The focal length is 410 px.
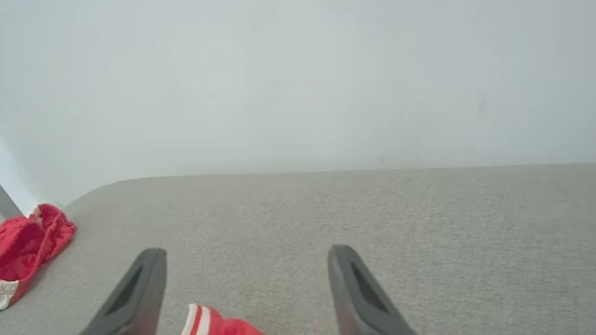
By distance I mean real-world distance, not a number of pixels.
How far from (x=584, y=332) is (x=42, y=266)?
488 millimetres

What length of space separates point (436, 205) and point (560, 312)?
0.133 metres

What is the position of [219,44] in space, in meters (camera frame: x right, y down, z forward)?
(-0.114, -0.174, 0.620)

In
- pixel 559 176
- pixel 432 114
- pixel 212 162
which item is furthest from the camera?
pixel 212 162

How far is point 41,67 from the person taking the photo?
2.673 ft

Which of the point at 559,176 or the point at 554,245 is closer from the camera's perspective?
the point at 554,245

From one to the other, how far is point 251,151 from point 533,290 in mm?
509

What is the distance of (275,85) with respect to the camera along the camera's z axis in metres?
0.612

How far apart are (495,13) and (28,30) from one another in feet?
2.555

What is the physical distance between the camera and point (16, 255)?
0.419 meters

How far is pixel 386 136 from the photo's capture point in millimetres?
577

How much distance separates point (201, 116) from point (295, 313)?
1.643 ft

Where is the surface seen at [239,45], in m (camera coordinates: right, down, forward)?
(-0.084, -0.169, 0.608)

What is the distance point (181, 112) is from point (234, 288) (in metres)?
0.480

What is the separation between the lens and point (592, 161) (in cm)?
48.2

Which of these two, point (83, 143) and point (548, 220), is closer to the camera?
point (548, 220)

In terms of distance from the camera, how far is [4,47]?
2.723 ft

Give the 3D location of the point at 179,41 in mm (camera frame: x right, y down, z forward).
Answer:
(-180, -187, 646)

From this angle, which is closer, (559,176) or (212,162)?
(559,176)

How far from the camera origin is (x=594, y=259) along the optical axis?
0.243 metres

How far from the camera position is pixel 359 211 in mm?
356

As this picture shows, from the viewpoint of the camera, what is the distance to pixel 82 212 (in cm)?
55.2

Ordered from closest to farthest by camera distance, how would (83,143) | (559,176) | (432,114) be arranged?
(559,176) → (432,114) → (83,143)
